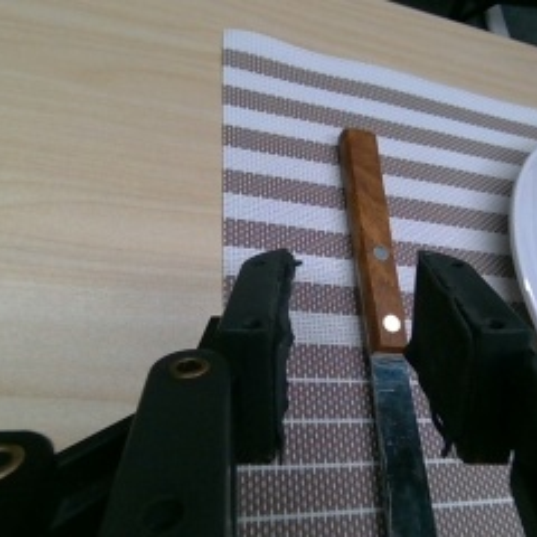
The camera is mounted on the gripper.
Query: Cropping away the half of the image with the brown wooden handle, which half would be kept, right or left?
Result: Left
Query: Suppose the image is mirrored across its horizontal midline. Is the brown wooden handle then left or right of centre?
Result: Right
